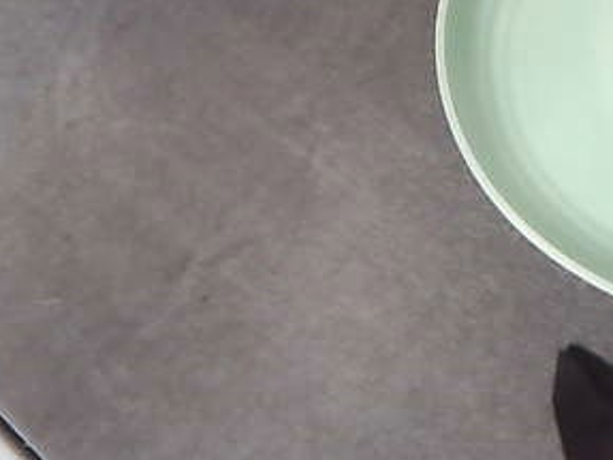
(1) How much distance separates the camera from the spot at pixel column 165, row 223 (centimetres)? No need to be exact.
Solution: Looks like 37 centimetres.
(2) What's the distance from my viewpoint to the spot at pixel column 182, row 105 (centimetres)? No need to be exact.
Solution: Approximately 38 centimetres.
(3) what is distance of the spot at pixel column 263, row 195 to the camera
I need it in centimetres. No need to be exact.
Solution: The camera is 36 centimetres from the spot at pixel column 263, row 195.
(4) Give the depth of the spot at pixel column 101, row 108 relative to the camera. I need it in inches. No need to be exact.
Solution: It's about 15 inches away.
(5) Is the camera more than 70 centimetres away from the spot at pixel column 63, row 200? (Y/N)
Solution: N
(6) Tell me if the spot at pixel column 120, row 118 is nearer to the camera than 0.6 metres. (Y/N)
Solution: Y
